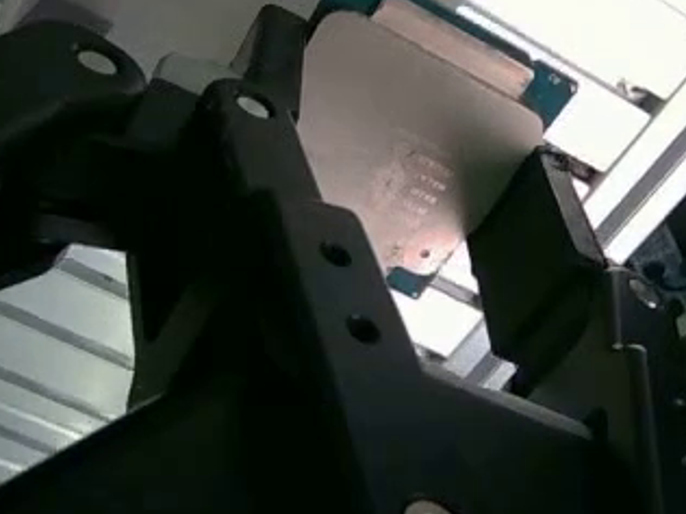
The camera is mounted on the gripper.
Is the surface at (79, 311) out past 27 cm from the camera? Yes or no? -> yes
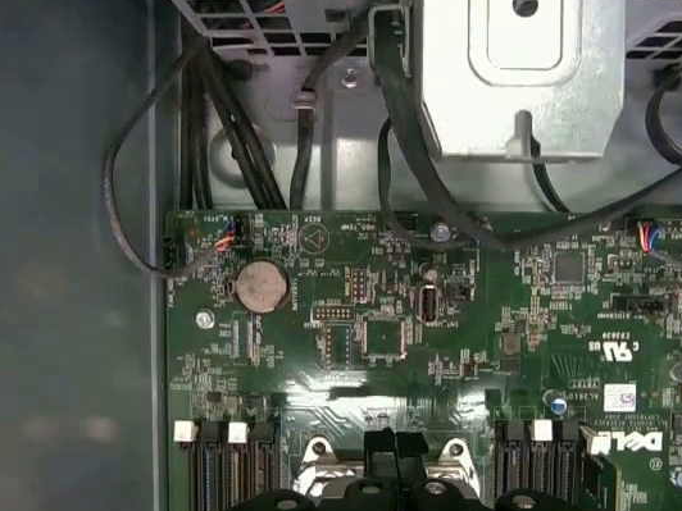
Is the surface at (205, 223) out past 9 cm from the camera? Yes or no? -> yes
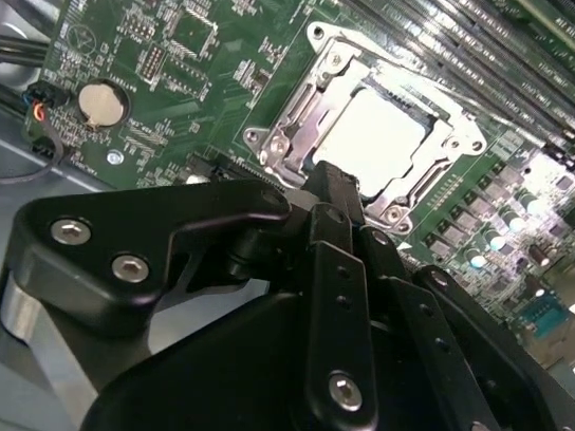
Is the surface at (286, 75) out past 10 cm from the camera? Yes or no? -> yes
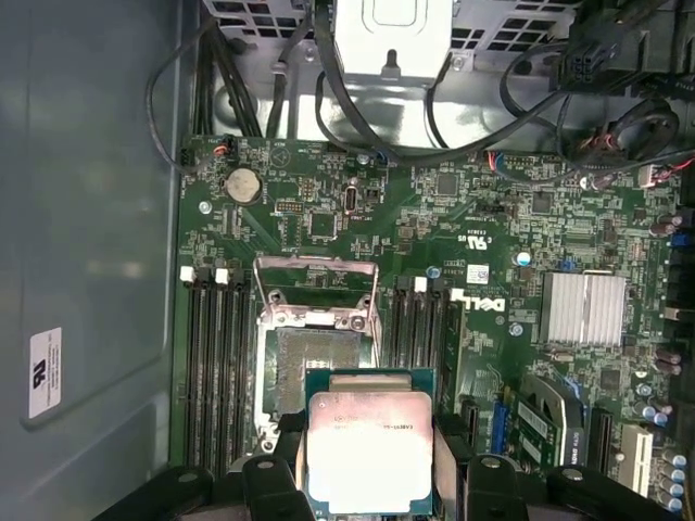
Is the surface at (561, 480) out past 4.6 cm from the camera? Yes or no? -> yes
